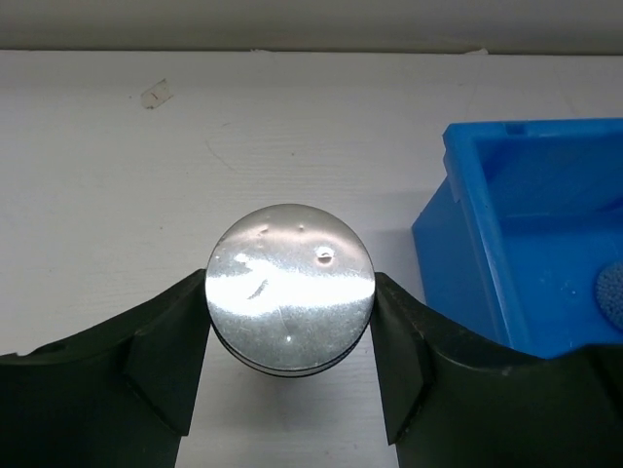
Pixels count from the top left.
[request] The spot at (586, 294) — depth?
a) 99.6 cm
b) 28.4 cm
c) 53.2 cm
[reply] b
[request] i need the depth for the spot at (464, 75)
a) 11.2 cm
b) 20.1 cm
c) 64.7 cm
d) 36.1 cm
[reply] d
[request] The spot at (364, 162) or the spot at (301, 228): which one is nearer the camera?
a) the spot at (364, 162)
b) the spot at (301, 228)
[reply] b
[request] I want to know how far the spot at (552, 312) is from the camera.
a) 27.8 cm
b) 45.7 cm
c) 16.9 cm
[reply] a
